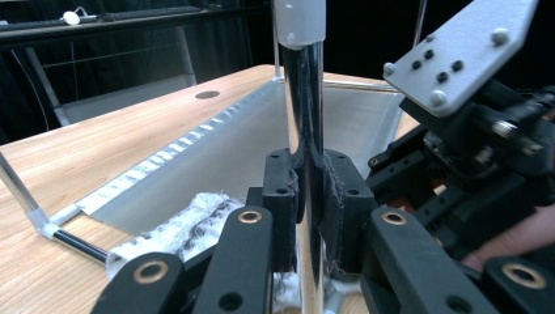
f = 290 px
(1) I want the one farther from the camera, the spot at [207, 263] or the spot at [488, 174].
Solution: The spot at [488, 174]
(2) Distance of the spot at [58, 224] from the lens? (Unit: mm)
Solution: Around 270 mm
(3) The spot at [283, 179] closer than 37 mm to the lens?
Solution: No
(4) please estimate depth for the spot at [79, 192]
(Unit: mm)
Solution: Around 315 mm
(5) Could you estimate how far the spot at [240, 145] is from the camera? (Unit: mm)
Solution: Around 382 mm
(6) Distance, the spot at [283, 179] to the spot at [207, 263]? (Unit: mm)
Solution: Around 31 mm
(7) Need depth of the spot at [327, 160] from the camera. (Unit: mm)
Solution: Around 98 mm
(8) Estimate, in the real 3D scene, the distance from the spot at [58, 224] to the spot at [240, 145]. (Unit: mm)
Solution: Around 211 mm
